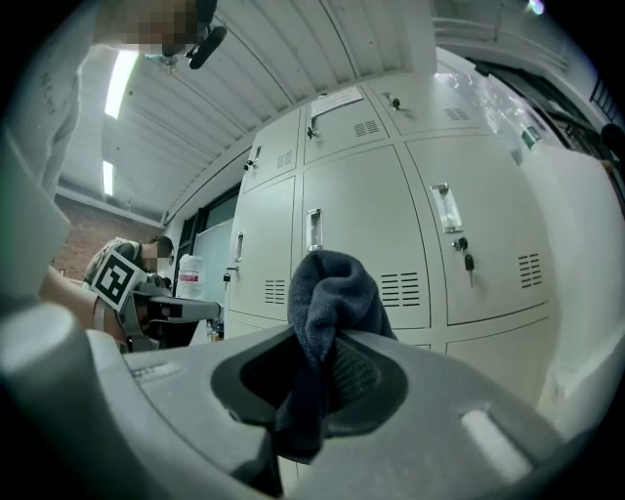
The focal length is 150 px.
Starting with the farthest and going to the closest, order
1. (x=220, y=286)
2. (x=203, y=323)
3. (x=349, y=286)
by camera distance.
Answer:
(x=220, y=286) > (x=203, y=323) > (x=349, y=286)

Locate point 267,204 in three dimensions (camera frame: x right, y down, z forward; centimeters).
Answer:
(-15.2, -14.9, 46.3)

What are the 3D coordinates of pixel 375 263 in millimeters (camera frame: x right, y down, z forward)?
(121, 26, 275)

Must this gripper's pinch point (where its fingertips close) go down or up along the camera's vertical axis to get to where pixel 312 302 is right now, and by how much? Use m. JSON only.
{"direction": "up", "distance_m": 0.019}

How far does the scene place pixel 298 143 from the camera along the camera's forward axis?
47.4cm

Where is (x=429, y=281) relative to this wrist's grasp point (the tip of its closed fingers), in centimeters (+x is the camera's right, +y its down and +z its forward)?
(21.5, 0.4, 11.6)

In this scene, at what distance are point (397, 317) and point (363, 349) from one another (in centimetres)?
21.9

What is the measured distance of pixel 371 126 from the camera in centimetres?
34.7

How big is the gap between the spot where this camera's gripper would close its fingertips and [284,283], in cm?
26.5

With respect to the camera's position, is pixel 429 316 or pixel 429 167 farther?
pixel 429 167

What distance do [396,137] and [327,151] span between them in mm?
201

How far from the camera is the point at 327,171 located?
0.379 metres

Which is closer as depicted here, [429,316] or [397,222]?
[429,316]

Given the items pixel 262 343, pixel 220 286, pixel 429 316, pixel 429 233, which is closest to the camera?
pixel 262 343

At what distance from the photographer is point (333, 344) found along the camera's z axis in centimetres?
8.5

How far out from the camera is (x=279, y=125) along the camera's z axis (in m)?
0.583

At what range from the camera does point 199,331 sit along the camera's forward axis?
1.135m

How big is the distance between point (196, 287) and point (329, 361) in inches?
64.45

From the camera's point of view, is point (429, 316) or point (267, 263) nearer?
point (429, 316)

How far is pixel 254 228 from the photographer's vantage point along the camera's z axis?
0.466 m

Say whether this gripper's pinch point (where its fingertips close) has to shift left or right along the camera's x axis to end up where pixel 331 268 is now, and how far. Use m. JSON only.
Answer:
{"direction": "right", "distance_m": 0.020}

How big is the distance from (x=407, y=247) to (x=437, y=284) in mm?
88

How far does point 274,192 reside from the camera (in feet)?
1.503

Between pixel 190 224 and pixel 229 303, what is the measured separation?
3.580m

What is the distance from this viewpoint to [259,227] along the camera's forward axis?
0.454 m

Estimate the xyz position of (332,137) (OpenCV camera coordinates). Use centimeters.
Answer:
(6.1, -36.2, 40.4)

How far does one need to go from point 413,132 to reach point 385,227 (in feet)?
0.957
